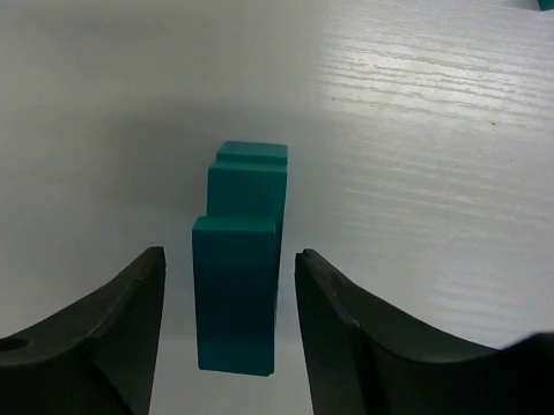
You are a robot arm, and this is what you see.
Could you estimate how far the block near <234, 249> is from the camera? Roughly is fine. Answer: Estimated at 14 centimeters.
